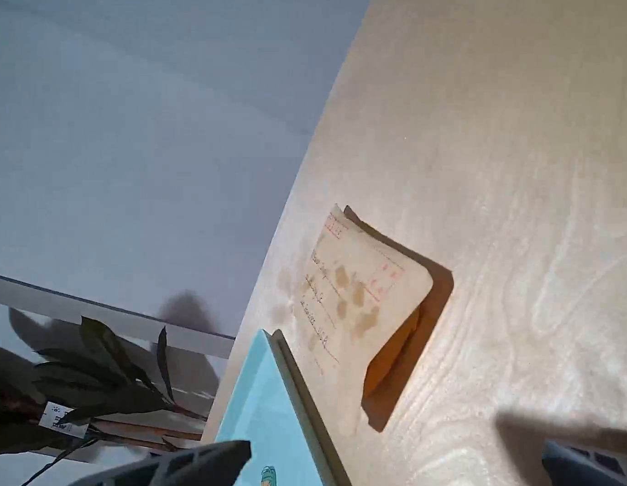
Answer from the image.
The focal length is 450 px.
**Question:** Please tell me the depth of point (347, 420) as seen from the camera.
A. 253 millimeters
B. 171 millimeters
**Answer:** A

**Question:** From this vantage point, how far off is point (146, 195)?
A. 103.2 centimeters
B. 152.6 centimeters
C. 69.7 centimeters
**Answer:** B

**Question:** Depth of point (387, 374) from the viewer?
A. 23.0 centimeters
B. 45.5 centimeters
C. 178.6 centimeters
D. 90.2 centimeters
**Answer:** A

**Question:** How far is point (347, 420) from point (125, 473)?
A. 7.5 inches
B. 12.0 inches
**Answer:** A

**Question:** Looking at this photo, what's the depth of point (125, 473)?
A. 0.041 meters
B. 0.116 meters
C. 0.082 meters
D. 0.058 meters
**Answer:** C

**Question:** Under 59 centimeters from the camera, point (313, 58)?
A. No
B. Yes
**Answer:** A

